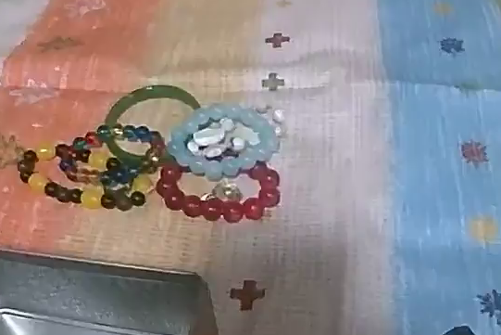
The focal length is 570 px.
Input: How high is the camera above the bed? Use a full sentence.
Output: The camera is 0.275 meters above the bed.
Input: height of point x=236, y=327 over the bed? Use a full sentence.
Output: Measured up from the bed, point x=236, y=327 is at 0.000 meters.
